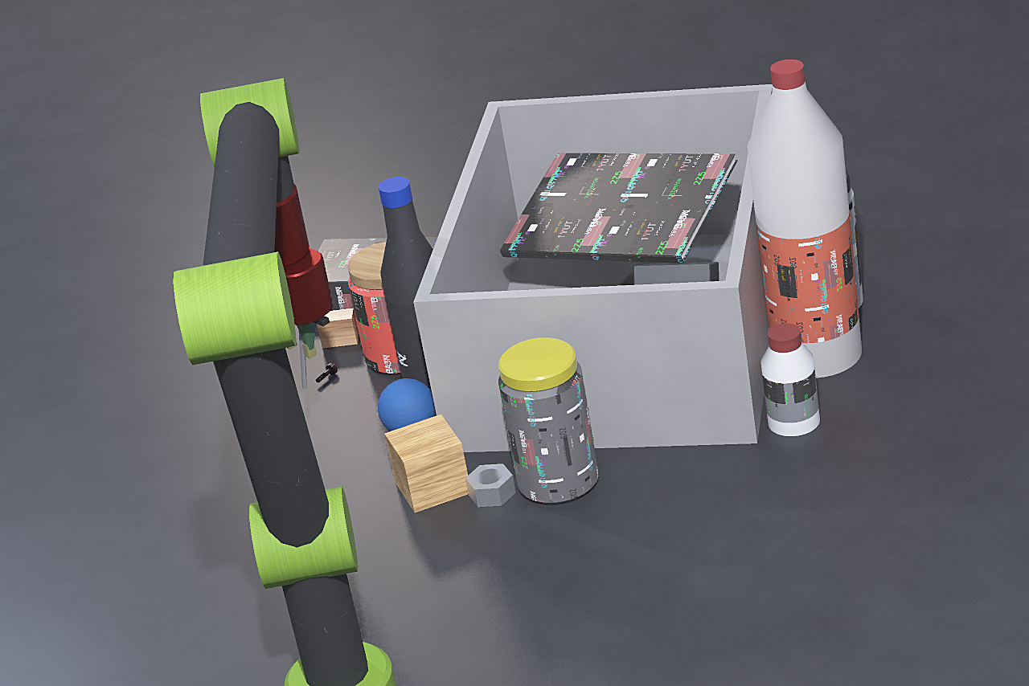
Prompt: What's the distance to the bolt near column 329, row 370 from the camera position? A rough figure will do. Spell it out.
Response: two hundred forty-seven centimetres

Prompt: What distance separates the book near column 620, row 206 from the camera? A rough figure will do. Spell it out.
Response: two hundred forty-four centimetres

Prompt: Not the pixel distance, the real one: how far is the book near column 620, row 206 from the nut near column 490, row 485? A rough figure will do. Spell it out.
Response: thirty-six centimetres

Prompt: Using depth, how far is the surface at column 1018, row 251 from the surface at column 436, row 371? A rough figure will do. Spell it out.
Response: sixty-three centimetres

Prompt: I'd like to know the distance between the surface at column 600, row 258 and the bolt near column 329, row 370. A rough figure will do. Spell it out.
Response: thirty centimetres

